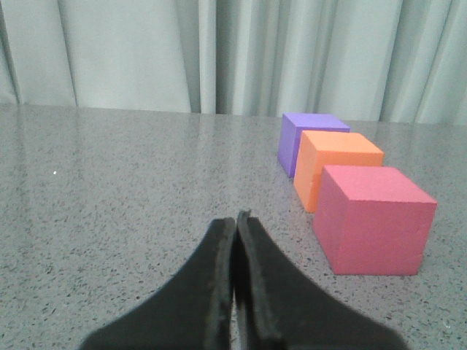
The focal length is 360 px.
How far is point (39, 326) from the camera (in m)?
0.19
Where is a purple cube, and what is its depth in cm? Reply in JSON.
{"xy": [295, 123], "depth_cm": 39.2}
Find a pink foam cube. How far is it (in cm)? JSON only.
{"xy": [372, 222], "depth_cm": 23.7}
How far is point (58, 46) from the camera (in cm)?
59.2
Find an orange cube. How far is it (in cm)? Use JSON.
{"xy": [322, 149], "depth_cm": 30.9}
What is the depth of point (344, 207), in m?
0.24
